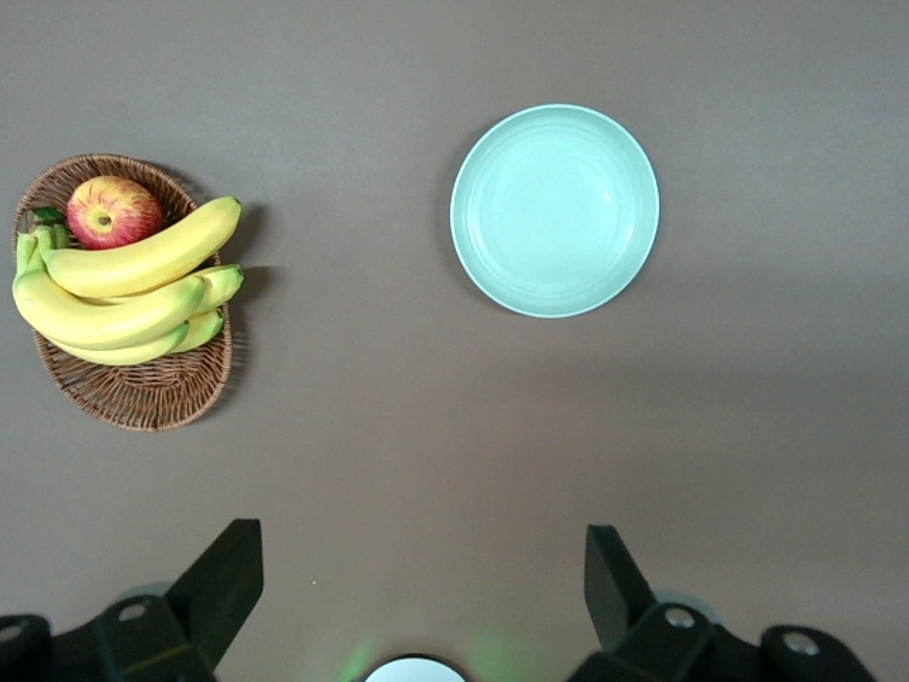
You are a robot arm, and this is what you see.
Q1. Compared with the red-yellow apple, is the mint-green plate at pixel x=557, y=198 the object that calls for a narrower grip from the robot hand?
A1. No

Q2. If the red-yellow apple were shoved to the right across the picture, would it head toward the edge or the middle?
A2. The middle

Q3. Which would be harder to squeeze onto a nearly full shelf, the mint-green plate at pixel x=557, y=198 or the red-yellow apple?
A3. The mint-green plate

